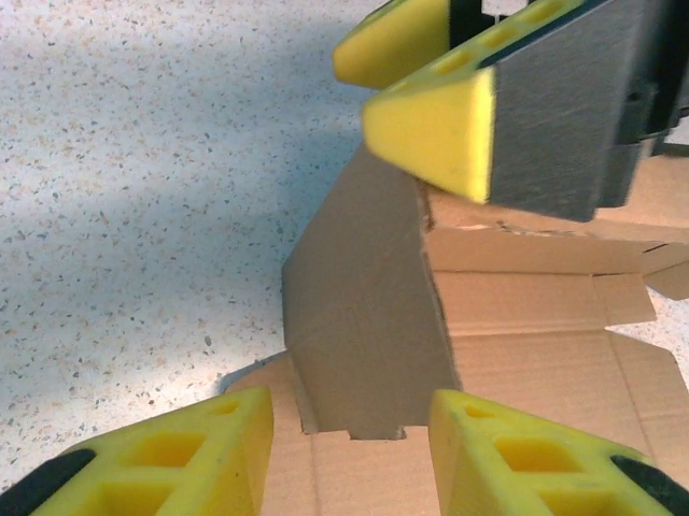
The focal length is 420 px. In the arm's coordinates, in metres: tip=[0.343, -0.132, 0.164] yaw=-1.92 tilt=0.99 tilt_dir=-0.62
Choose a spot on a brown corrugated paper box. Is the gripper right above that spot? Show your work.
Brown corrugated paper box: pixel (422, 290)
Where the gripper would land: (242, 442)
Error right in the image ~ 0.023 m
Error up in the image ~ 0.035 m
Image right, in the arm's axes = (cos(yaw), sin(yaw)) = (cos(-1.92), sin(-1.92)) = (-0.342, -0.940)
Image up, in the arm's axes = (-sin(yaw), cos(yaw)) = (0.940, -0.342)
Move = error right * image right + error up * image up = 0.023 * (-0.342, -0.940) + 0.035 * (0.940, -0.342) = (0.025, -0.034) m
Goal = tip + move = (0.343, -0.132) + (0.025, -0.034) = (0.368, -0.166) m
Distance to move = sqrt(0.025**2 + (-0.034)**2) = 0.042 m
Lined up (within 0.02 m)? 0.042 >= 0.02, so no
